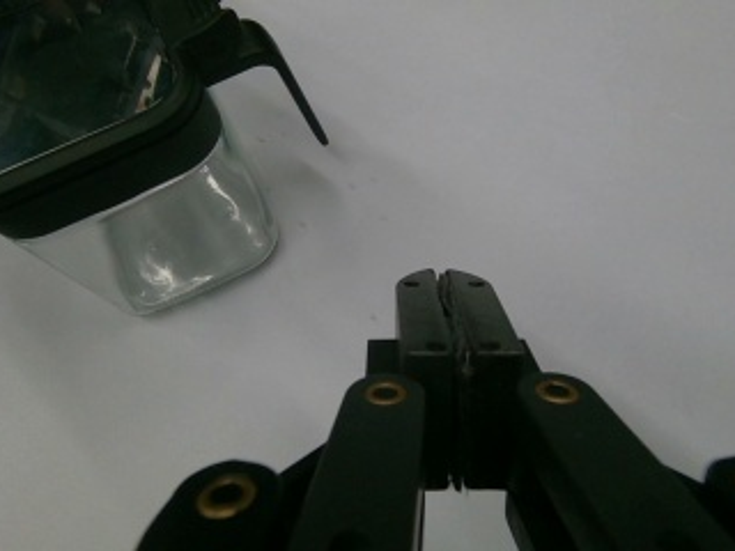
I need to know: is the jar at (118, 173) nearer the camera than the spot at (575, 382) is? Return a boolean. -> false
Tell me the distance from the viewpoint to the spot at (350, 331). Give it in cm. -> roughly 18.9 cm
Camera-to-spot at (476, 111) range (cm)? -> roughly 22.9 cm
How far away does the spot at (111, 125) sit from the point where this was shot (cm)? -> roughly 13.1 cm
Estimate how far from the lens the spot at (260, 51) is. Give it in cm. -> roughly 15.5 cm
